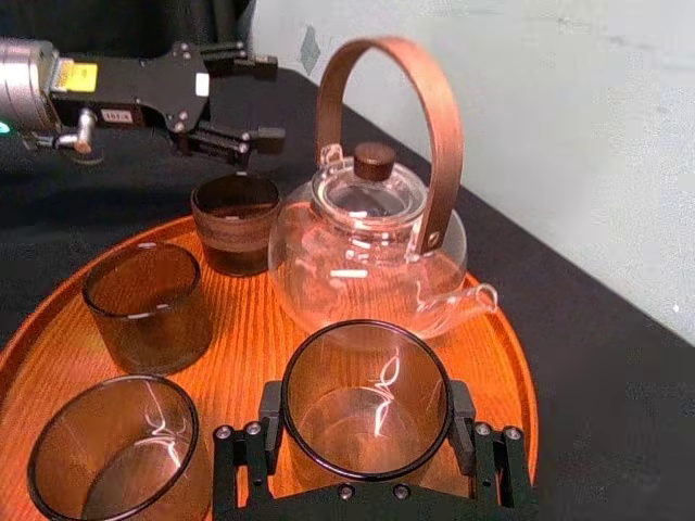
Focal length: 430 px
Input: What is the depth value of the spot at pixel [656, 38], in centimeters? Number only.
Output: 29.7
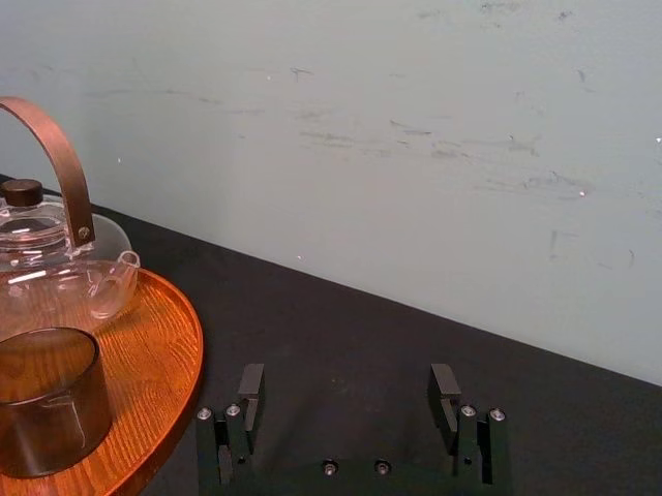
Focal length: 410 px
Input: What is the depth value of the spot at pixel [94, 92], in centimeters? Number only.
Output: 53.5
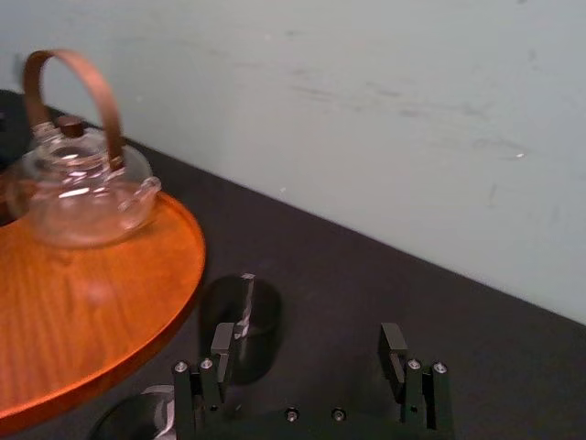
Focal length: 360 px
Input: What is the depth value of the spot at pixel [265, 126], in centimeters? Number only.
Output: 49.5
